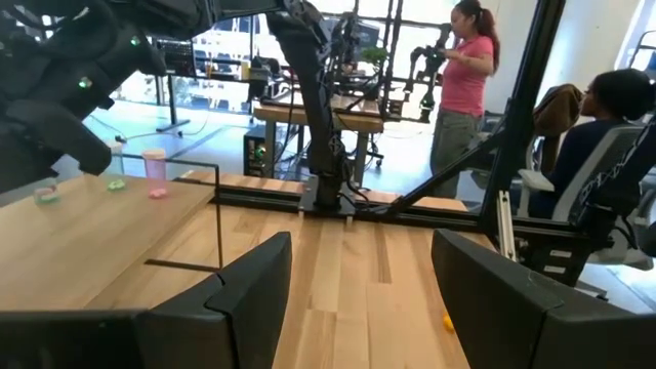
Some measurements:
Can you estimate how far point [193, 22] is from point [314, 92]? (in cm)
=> 29.3 centimeters
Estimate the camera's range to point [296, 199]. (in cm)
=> 79.4 centimeters
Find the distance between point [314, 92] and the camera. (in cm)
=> 59.8 centimeters
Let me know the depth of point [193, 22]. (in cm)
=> 32.5 centimeters
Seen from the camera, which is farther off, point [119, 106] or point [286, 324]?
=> point [119, 106]
